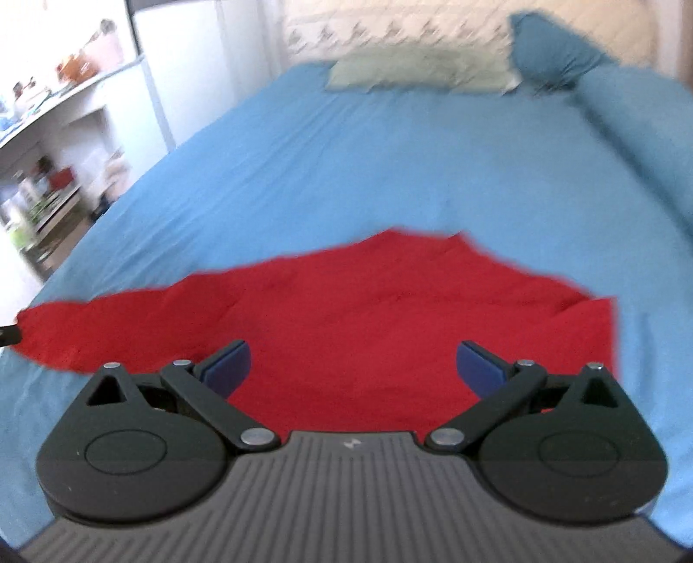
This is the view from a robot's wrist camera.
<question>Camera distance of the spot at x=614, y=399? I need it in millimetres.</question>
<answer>Approx. 60 mm.</answer>
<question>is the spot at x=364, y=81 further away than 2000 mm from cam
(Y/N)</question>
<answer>N.</answer>
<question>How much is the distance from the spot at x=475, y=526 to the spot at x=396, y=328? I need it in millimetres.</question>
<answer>Approx. 295 mm.</answer>
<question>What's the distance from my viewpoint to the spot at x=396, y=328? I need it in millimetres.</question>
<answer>Approx. 329 mm.</answer>
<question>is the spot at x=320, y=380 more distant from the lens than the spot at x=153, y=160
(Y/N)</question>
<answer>N.</answer>
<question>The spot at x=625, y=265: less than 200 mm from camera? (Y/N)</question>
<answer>N.</answer>
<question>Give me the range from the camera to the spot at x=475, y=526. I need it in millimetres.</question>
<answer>Approx. 35 mm.</answer>
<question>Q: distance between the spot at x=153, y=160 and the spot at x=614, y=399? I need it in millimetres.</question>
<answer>Approx. 1075 mm.</answer>
